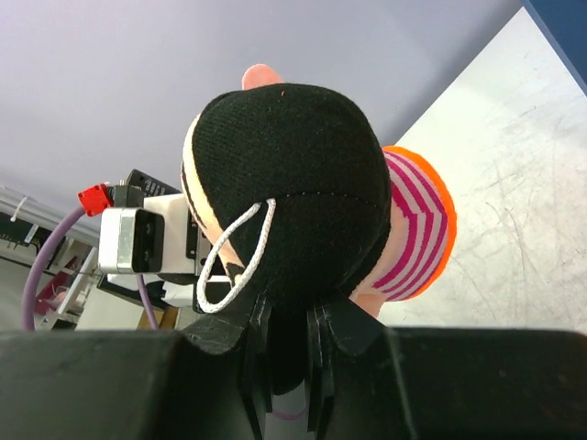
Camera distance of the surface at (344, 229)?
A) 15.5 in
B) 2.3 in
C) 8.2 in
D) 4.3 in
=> D
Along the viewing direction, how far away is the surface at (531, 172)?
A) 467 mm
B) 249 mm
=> A
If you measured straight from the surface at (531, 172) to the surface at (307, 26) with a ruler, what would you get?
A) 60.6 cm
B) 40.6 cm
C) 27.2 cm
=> B
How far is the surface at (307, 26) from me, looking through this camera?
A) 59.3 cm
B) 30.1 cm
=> A
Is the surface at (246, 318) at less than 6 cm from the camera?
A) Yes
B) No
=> B
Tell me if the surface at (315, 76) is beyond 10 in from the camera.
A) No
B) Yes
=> B
